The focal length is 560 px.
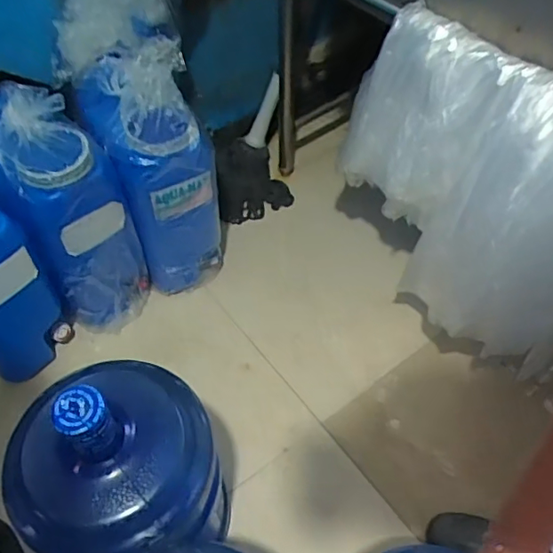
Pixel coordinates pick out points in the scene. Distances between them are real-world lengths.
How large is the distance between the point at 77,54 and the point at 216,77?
1.438 ft

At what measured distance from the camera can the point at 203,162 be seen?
1016mm

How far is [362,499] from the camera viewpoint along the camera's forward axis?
1.007 m

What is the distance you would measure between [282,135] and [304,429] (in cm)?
78.8

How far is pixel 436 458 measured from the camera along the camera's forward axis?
3.405 ft

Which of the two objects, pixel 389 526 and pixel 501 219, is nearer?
pixel 501 219

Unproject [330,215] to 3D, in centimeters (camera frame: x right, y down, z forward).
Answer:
(13.7, -15.5, 143.1)

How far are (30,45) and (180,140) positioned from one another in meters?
0.432

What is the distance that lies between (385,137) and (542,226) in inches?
11.78

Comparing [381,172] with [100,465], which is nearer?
[100,465]

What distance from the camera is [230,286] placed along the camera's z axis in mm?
1295

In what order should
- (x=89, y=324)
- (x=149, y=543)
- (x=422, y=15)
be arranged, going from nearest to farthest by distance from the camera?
(x=149, y=543), (x=422, y=15), (x=89, y=324)

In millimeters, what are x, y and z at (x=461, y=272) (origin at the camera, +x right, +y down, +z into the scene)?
(306, -7, 928)

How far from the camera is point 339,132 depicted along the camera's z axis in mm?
1573

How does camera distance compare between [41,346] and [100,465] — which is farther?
[41,346]

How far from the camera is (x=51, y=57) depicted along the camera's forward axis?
3.712 ft

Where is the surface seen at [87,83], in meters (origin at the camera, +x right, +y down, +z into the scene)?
(-0.353, -0.362, 1.054)

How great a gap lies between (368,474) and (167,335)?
1.642ft

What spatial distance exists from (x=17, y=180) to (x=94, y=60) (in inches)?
12.99

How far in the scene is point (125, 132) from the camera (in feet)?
3.080

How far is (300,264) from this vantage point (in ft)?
4.488

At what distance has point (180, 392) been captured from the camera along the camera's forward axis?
74.4 centimetres

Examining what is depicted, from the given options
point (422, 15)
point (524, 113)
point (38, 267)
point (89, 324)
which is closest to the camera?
point (524, 113)
